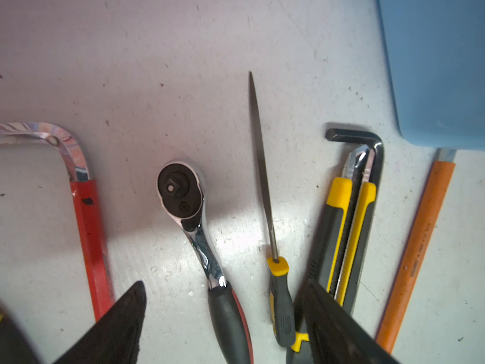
### Printed on a clear overhead transparency and flipped over, which side of the yellow utility knife at (346, 227) would the red hex key at (88, 220) show up on, right or left?
Right.

### With y growing downward, would a filter keeping objects whose y is greater than the y of the ratchet at (182, 192) keep the black hex key at (352, 134)?
No.

### Suppose a hand presses on the camera-view right side of the black hex key at (352, 134) and shoves it sideways; will the black hex key at (352, 134) go toward the gripper or away from the gripper?
Toward the gripper.

### After applying np.flipud to the image, which would appear higher, the yellow utility knife at (346, 227) or the black hex key at (352, 134)?
The yellow utility knife.

### Making a two-panel strip of the yellow utility knife at (346, 227) and the ratchet at (182, 192) arranged as they are in the photo, which panel goes on the left, the ratchet at (182, 192) or the yellow utility knife at (346, 227)?
The ratchet.

### From the camera's spot, on which side of the red hex key at (88, 220) should I tell someone to look for the black hex key at (352, 134), right or left?
Right.

